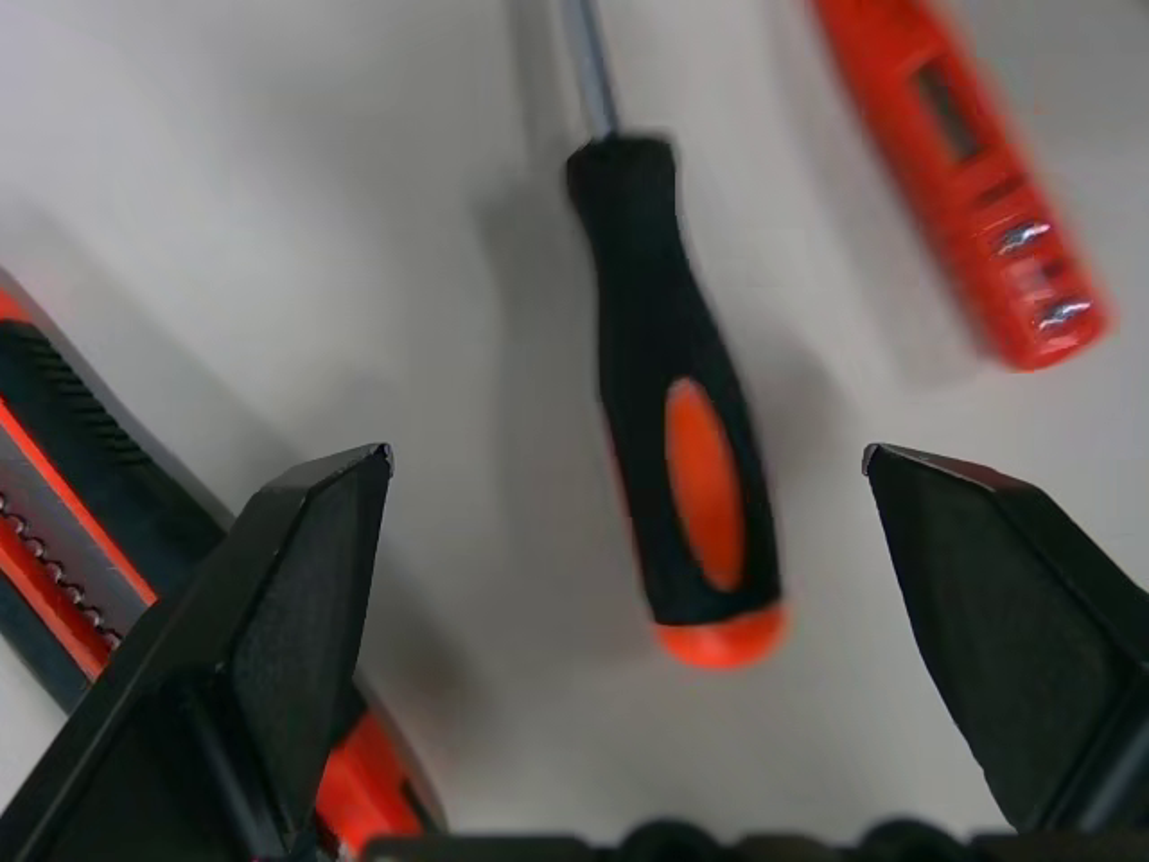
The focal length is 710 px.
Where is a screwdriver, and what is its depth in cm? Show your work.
Pixel: (688, 458)
Edge pixels: (599, 345), (712, 319)
Apparent span = sqrt((712 - 599)^2 + (345 - 319)^2) = 116 px
Actual span: about 1.8 cm
Depth = focal length * actual span / apparent span = 710 * 1.8 / 116 = 11.0 cm
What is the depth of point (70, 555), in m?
0.119
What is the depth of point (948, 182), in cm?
11.5
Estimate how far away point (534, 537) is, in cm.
12.5
